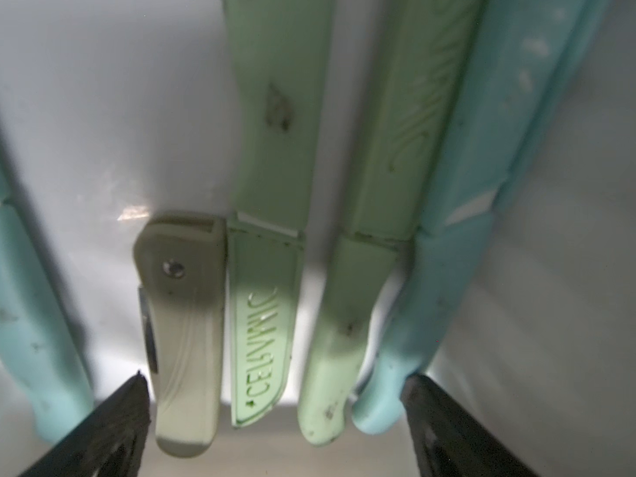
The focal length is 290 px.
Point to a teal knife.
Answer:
(14, 304)

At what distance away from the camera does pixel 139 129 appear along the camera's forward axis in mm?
58

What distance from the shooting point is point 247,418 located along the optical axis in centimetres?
9.6

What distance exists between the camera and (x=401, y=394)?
0.346ft

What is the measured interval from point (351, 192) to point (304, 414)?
80mm

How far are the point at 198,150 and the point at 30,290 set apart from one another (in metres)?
0.06

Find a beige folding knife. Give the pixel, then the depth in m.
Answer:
(186,353), 0.077 m

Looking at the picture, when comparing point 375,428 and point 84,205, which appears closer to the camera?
point 84,205

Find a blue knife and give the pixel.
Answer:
(411, 321)

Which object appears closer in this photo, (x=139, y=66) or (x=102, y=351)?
(x=139, y=66)

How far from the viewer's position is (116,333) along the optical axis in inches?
3.44

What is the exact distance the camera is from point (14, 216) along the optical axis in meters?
0.06

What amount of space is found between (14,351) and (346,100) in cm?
10.7

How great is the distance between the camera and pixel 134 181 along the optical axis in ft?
0.21

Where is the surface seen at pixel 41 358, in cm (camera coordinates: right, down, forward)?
(-8.0, 3.2, 7.6)

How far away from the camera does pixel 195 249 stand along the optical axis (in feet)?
0.21

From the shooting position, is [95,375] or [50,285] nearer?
[50,285]

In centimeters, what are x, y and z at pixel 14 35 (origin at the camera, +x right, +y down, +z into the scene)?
(-5.7, -3.5, 4.6)

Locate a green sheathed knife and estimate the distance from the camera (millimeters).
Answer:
(262, 331), 81 millimeters

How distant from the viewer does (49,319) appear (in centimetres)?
7.4

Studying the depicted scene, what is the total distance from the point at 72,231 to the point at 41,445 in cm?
8.0
